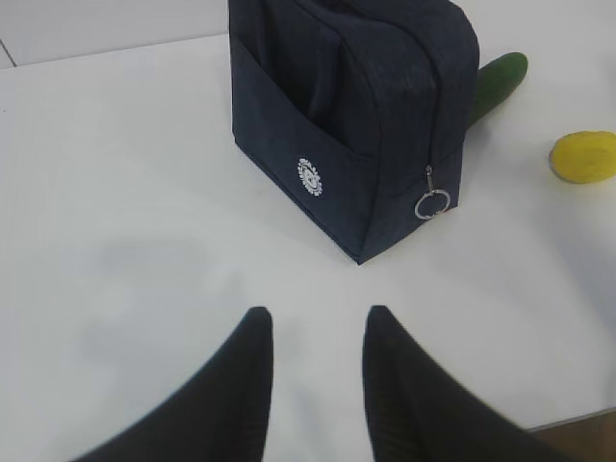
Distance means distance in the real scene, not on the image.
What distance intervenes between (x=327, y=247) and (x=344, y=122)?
129mm

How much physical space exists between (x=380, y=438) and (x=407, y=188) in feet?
0.70

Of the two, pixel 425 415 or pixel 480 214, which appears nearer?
pixel 425 415

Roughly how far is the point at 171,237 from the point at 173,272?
34 mm

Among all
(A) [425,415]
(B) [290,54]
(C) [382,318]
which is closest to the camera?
(A) [425,415]

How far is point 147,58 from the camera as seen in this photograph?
53.4 centimetres

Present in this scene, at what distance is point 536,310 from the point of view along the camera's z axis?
34.0 cm

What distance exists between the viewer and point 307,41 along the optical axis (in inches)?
10.68

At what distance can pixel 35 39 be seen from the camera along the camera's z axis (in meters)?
0.49

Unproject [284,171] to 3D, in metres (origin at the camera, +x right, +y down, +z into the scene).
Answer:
(-0.020, -0.035, 0.360)

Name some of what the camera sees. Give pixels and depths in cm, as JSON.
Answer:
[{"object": "lunch bag", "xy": [356, 107], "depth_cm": 25.5}]

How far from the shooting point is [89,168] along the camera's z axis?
0.42 metres

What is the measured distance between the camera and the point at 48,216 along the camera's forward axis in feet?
1.27

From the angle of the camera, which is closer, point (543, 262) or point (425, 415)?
point (425, 415)

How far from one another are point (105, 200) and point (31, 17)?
22.8 cm

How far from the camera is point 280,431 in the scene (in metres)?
0.28

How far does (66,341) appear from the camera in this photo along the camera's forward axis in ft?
1.05

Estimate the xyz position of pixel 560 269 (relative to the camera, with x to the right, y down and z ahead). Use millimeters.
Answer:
(191, 40, 363)
